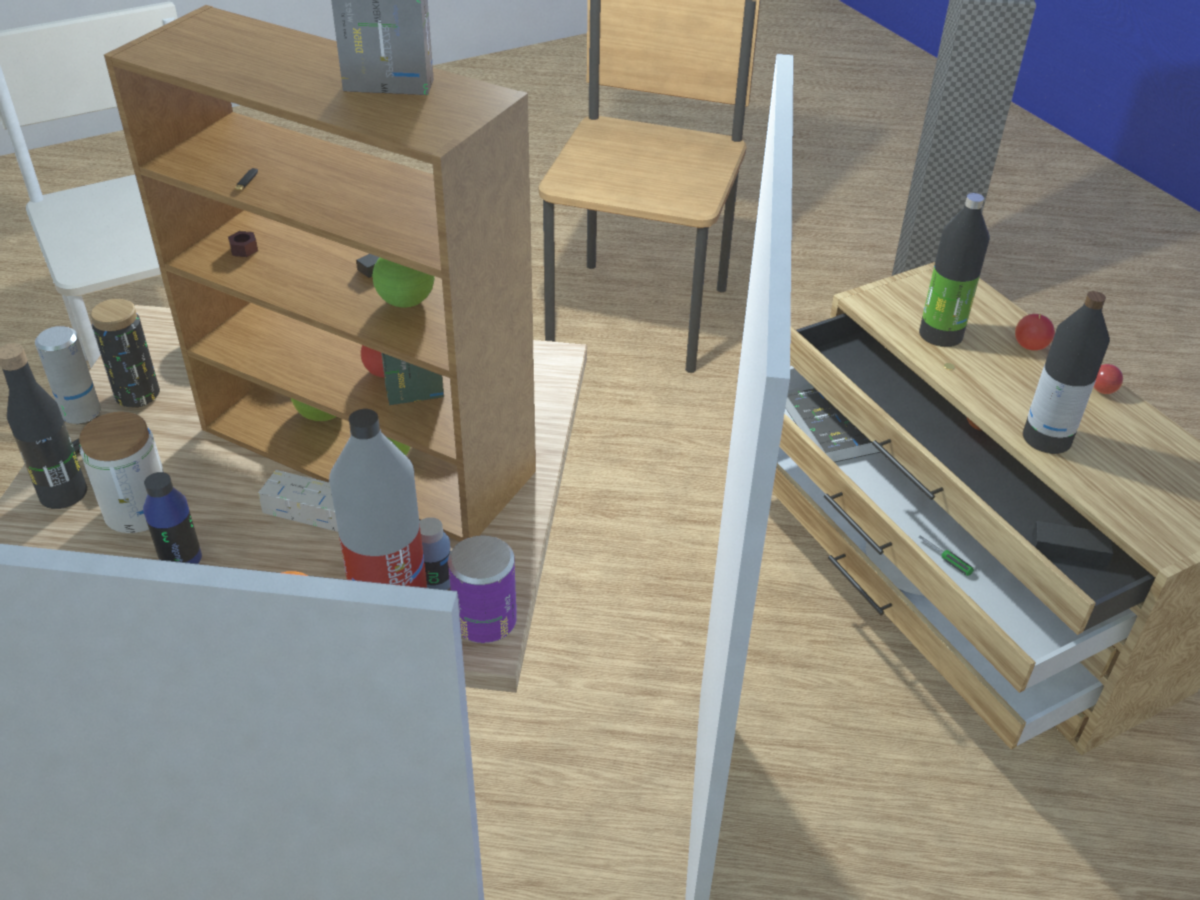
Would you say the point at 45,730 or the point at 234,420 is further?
the point at 234,420

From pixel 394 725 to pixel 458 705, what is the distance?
6.7 cm

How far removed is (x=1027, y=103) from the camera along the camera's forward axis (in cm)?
427.7

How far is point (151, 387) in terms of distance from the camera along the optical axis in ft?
5.636

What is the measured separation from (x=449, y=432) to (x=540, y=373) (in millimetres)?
343

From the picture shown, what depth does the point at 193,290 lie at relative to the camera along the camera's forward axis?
1.570 metres

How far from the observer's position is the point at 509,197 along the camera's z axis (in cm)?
132.5

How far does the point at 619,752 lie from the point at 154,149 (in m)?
1.379

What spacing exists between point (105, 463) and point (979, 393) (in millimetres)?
1571

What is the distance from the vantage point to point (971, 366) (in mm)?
2389

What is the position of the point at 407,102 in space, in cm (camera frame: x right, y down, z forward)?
(-19.8, -35.7, 126.4)

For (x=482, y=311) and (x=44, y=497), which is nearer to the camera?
(x=482, y=311)

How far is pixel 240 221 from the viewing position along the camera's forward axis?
1582 millimetres

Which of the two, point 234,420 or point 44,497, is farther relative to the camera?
point 234,420

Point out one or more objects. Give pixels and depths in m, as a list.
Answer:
- can [484,588]: 1.357 m
- jar [124,353]: 1.658 m

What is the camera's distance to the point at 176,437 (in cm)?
168.2

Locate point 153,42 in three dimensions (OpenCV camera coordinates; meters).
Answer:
(-0.494, -0.451, 1.360)

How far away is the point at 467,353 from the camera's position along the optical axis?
1361mm
